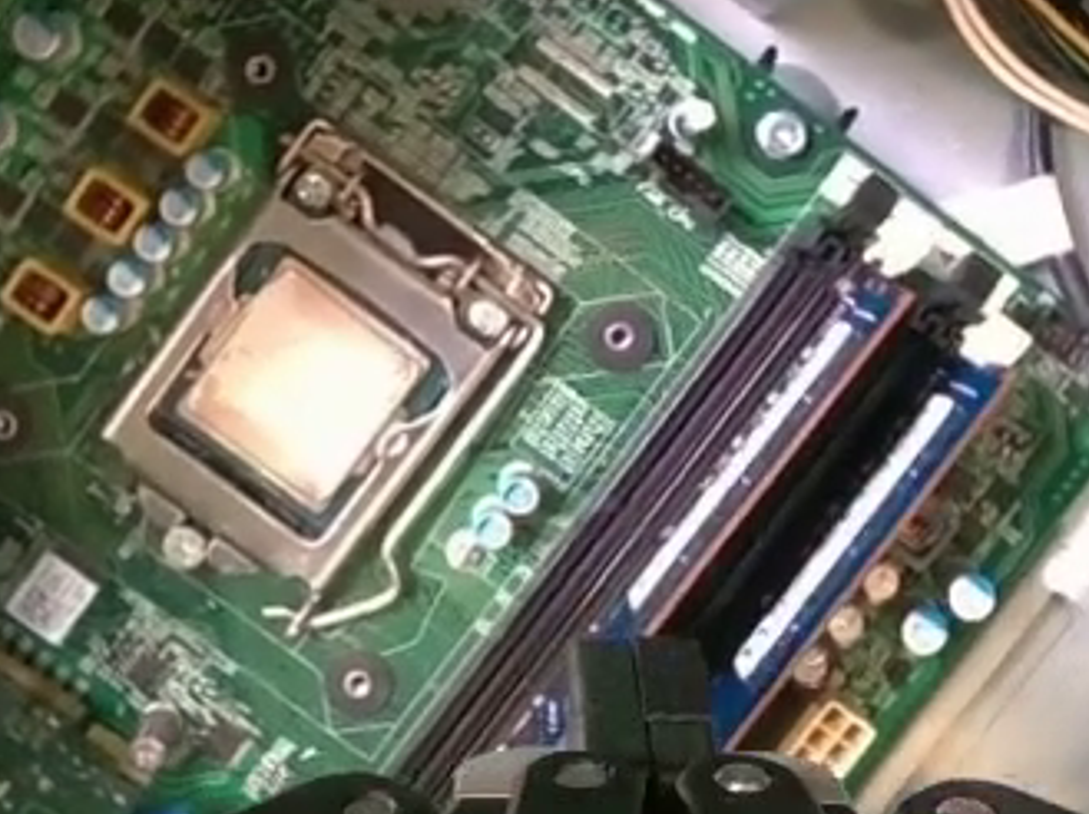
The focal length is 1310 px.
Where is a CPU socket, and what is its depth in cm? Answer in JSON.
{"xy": [345, 355], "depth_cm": 21.7}
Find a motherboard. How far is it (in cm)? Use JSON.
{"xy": [230, 299], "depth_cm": 21.7}
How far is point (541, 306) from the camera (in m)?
0.217
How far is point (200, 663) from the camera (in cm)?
22.5
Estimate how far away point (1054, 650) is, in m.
0.242
